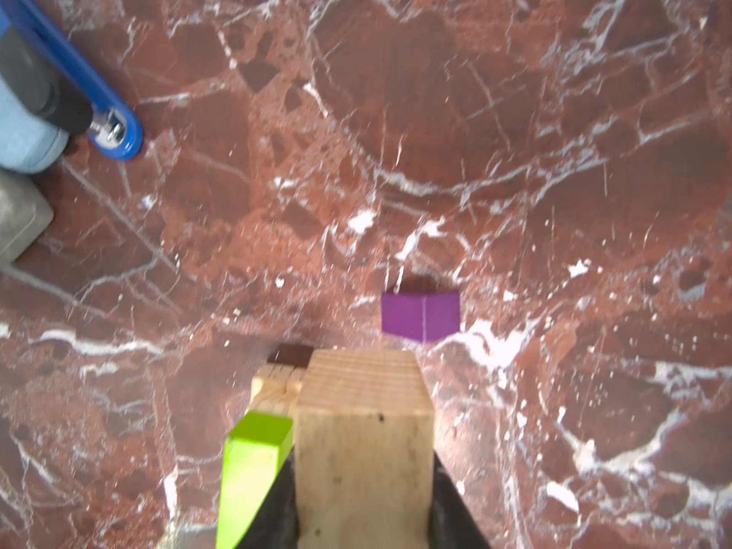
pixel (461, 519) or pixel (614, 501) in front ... Pixel (461, 519)
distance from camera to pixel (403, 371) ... 7.8 centimeters
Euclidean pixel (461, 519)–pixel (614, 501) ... 25.9 centimeters
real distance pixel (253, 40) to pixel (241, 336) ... 21.3 centimeters
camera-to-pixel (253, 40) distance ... 23.2 centimeters
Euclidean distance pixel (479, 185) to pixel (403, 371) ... 18.4 centimeters
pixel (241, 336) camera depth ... 24.7 centimeters
